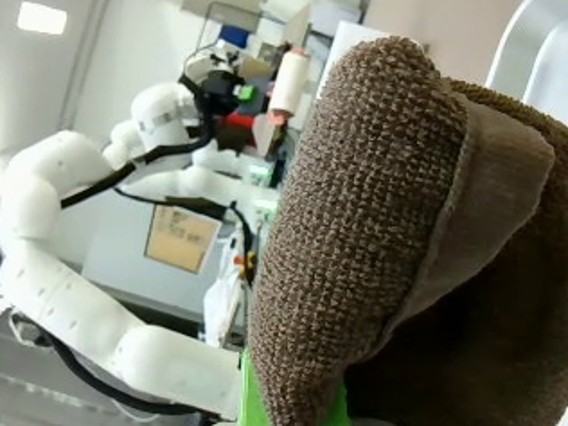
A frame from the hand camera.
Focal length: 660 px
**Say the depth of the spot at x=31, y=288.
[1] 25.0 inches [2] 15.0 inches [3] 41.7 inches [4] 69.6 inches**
3

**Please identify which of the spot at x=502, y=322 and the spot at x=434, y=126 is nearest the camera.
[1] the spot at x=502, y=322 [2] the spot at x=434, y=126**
2

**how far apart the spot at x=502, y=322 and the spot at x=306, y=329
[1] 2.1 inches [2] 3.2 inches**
1

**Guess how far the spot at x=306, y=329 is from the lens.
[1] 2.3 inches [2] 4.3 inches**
2

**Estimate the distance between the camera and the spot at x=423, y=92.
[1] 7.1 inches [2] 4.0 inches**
2

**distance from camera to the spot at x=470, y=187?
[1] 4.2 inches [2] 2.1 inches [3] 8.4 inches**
1

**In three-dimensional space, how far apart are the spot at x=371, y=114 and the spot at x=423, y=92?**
0.4 inches

